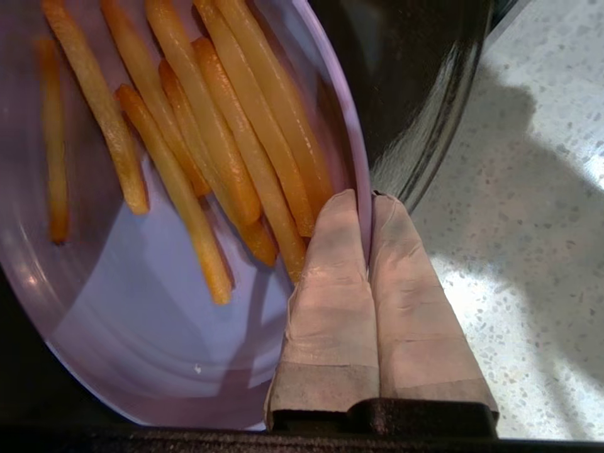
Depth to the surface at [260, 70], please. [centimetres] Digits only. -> 14.4
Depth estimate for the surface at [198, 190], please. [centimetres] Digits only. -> 17.5
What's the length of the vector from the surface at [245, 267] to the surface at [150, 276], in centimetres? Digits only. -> 5.8
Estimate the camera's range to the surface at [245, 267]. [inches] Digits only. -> 7.1
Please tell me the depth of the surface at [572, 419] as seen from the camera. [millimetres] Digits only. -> 206
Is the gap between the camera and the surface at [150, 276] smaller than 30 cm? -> yes
